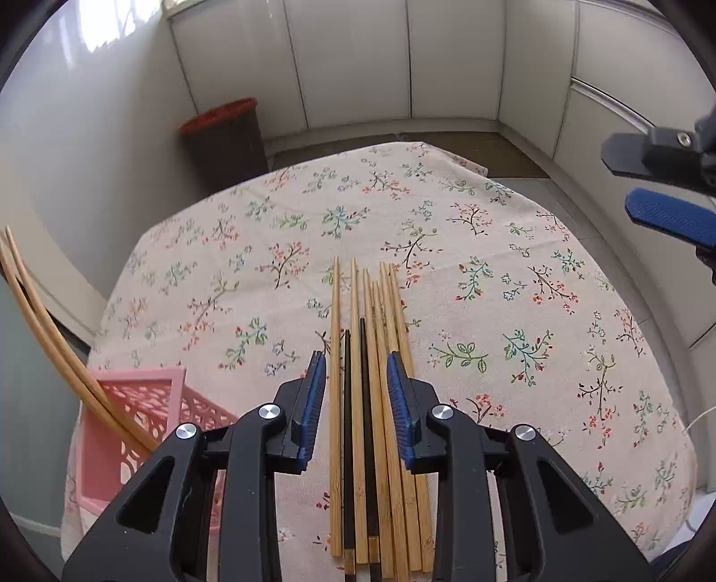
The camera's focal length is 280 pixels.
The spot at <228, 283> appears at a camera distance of 9.9 inches.
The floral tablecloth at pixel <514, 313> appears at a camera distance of 7.9 inches.
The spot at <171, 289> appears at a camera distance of 10.1 inches.
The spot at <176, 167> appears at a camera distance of 25.4 inches.
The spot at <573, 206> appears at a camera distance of 26.3 inches.
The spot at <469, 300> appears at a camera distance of 8.4 inches.
